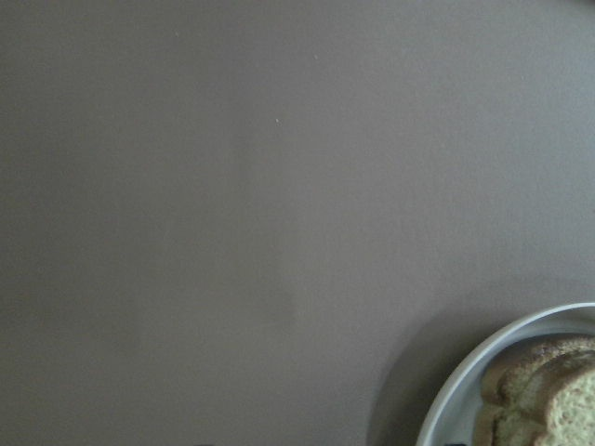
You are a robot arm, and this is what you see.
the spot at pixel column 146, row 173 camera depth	8 in.
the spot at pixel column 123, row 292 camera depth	8 in.
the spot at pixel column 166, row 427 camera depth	8 in.
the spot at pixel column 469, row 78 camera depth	10 in.
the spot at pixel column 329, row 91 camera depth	9 in.
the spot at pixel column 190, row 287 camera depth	9 in.
